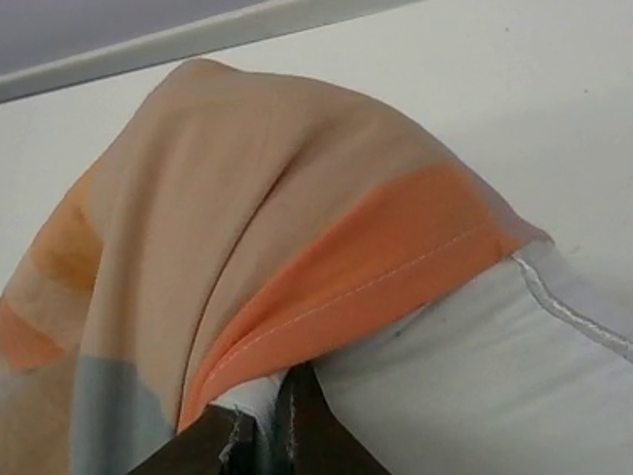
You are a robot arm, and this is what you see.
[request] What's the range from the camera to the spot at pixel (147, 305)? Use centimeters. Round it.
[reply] 16cm
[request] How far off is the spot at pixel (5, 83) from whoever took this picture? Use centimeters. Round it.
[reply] 68cm
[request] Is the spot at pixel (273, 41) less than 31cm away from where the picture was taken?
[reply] No
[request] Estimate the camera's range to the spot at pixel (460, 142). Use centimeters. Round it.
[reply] 40cm
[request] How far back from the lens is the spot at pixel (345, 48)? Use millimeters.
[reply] 471mm
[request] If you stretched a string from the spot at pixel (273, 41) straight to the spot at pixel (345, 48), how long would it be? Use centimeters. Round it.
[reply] 7cm
